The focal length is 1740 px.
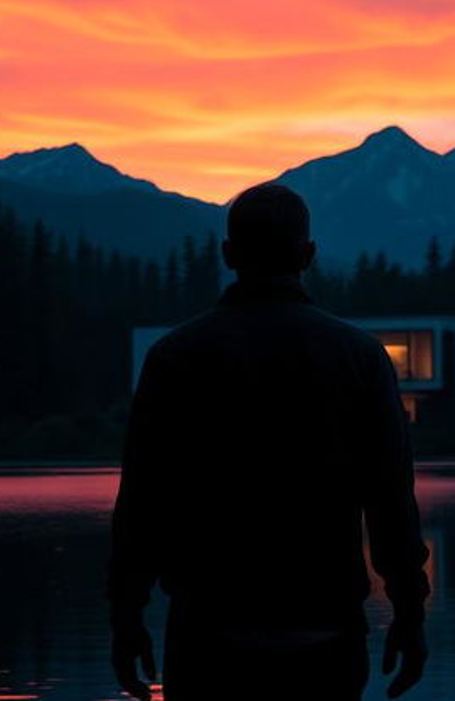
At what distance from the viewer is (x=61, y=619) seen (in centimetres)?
2144

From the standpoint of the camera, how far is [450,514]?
3911 centimetres

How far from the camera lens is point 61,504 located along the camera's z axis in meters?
45.6

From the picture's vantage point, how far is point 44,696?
50.1ft

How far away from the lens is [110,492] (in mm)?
50805

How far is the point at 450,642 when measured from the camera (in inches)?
754

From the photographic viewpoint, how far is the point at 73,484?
58474 mm

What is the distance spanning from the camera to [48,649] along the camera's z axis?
1859cm
